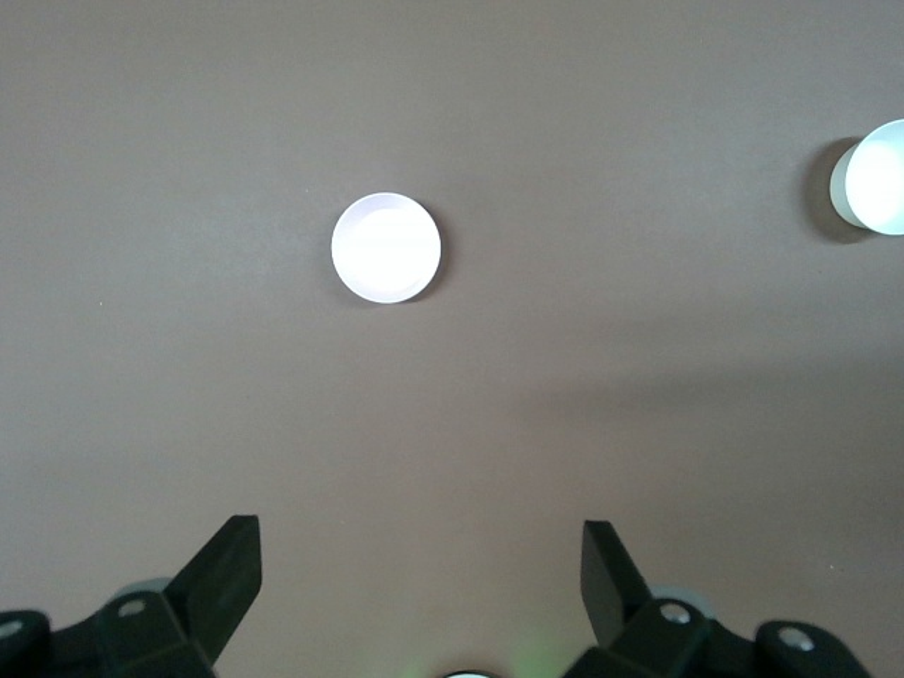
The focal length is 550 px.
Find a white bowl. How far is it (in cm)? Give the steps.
Location: (879, 178)
Edges: (865, 136), (865, 229)
Size in pixels = 229 - 136 = 93 px
True size ≈ 10.0 cm
Distance = focal length × true size / size in pixels = 550 × 10.0 / 93 = 59.1 cm
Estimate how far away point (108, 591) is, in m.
0.69
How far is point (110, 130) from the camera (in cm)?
62.3
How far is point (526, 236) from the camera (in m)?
0.63
